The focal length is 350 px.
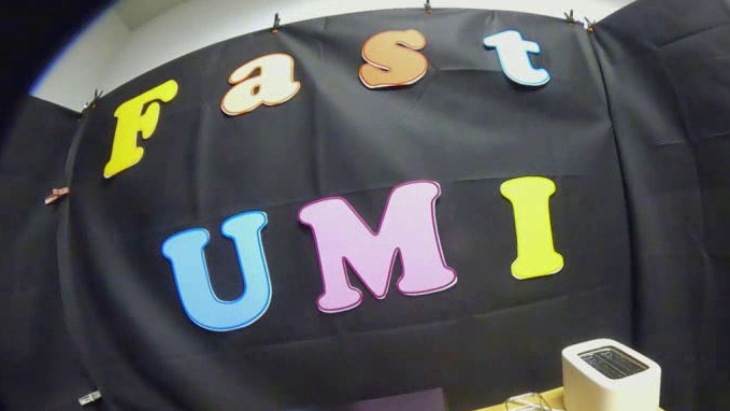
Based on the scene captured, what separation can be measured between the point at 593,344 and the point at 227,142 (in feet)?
3.472

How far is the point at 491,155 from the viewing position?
3.008 ft

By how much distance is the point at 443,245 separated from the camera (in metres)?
0.850

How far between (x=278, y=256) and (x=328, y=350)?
29.0 cm

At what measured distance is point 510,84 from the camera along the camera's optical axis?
986 mm

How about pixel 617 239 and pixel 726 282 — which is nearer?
pixel 726 282

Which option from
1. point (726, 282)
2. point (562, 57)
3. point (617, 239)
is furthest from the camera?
point (562, 57)

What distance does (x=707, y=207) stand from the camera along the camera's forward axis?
23.61 inches

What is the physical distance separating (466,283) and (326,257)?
0.356 m

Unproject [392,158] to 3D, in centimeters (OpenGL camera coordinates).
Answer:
(6.7, 14.0, -91.9)

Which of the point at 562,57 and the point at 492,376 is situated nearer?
the point at 492,376

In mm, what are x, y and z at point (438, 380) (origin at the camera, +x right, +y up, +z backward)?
(162, -495, -761)

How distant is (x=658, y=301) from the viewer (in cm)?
72.1

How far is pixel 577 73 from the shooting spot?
0.995 metres

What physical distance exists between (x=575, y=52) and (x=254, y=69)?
42.42 inches

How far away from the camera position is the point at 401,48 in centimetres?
102.5

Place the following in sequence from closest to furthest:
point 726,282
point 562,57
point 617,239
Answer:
point 726,282 < point 617,239 < point 562,57

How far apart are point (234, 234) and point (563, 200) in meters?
0.889

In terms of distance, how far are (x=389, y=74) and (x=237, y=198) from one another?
57.1 centimetres

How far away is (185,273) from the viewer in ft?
2.808

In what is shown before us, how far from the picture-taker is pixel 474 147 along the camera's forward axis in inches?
36.41

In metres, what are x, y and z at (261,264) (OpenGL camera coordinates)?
(-0.267, -0.150, -0.861)
